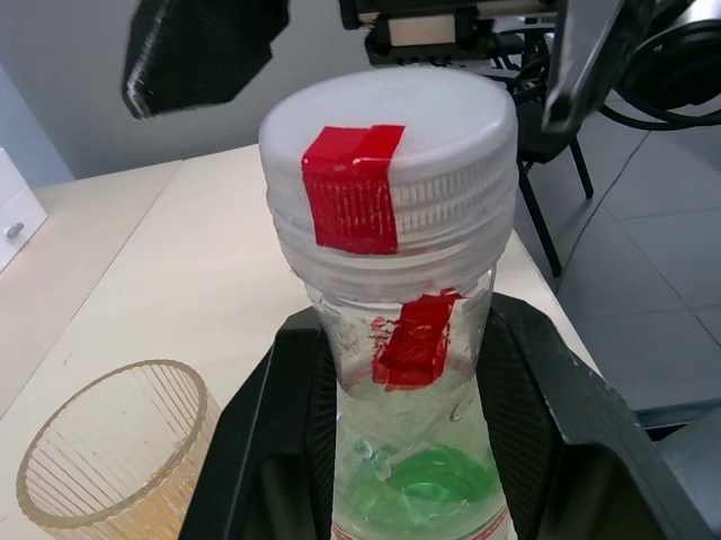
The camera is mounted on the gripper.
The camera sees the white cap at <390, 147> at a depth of 6 centimeters.
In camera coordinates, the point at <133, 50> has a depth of 8 centimeters.
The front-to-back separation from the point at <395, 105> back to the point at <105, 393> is 12 centimeters.
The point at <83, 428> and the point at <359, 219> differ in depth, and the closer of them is the point at <359, 219>.
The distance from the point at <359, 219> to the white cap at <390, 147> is 1 centimeter.
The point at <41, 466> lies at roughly 16 centimeters from the camera.
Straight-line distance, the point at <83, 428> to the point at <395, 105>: 19 centimeters.
